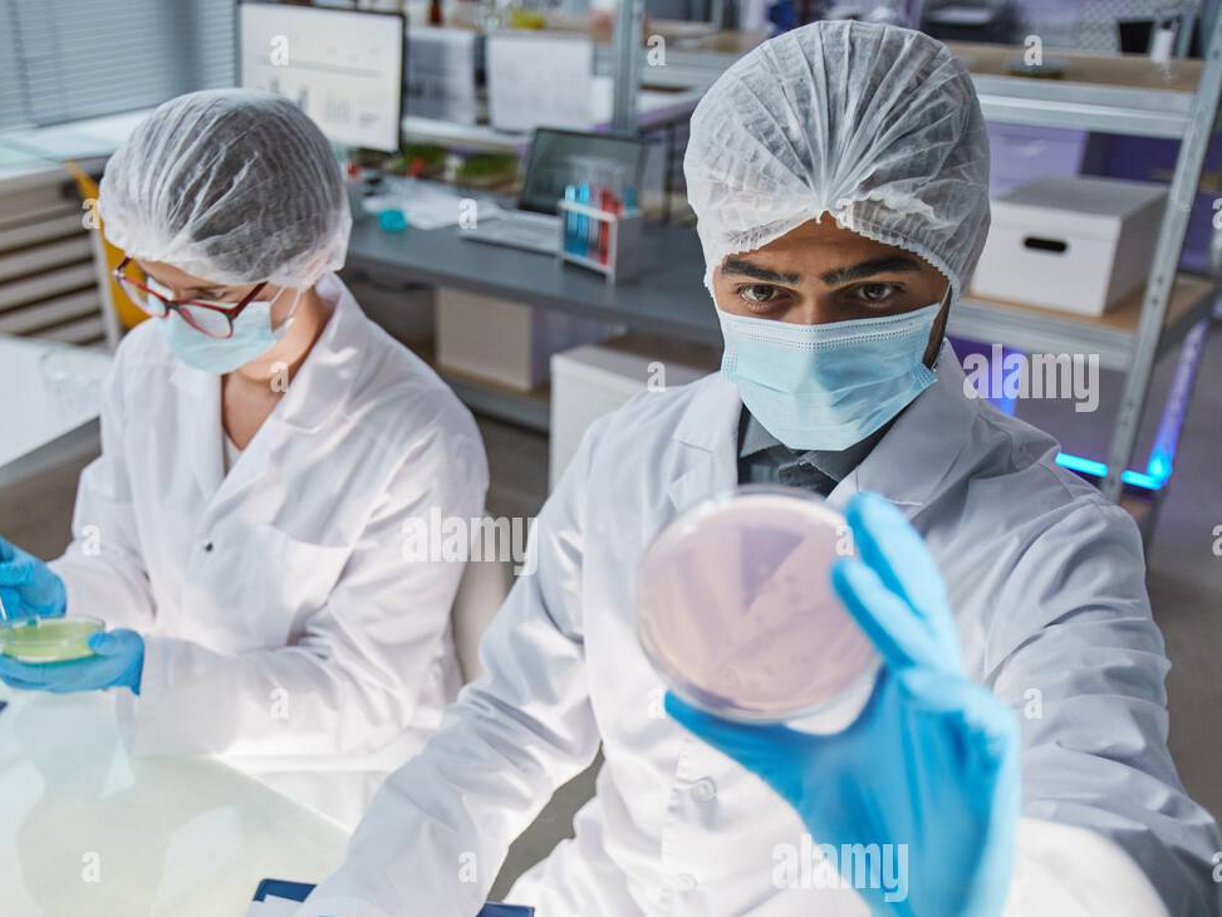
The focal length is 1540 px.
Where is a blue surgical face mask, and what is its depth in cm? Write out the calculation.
Position in the image: (828, 374)
Edge pixels: (720, 373), (928, 368)
Apparent size = √((928 − 720)² + (373 − 368)²) = 208 px
Physical size ≈ 12.9 cm
Distance = focal length × physical size ÷ apparent size = 1540 × 12.9 ÷ 208 = 95.5 cm
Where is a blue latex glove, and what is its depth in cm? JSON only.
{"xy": [903, 755], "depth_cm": 71.0}
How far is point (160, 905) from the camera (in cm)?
100.6
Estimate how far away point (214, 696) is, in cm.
118.7
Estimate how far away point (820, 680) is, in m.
0.725
